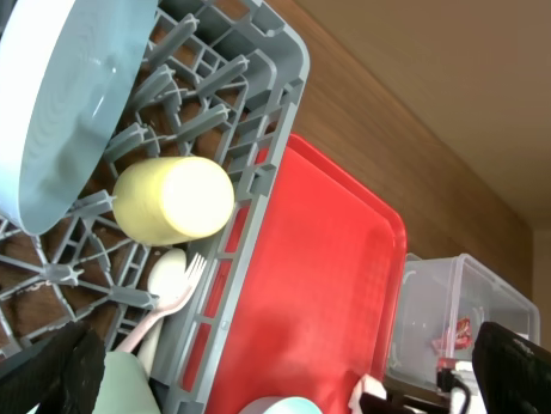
> How much extra distance from the camera does the spot at pixel [439, 145] have compared with the spot at pixel [92, 218]?
15.4 inches
> How much extra distance from the camera does the spot at pixel [312, 181] have compared with the spot at pixel [123, 241]?
6.4 inches
> Distance, the spot at pixel [188, 384] to the spot at pixel [123, 241]?
5.0 inches
> Estimate the real-world distance between the spot at pixel [92, 218] and the spot at pixel [439, 145].
24.0 inches
> Report the depth value at the spot at pixel [188, 384].
11.5 inches
> How distant is the spot at pixel [312, 181] from the spot at pixel [536, 393]?
16.9 inches
> Measured from the camera, is the spot at pixel [409, 169] farther than the spot at pixel [536, 393]? Return a boolean.
True
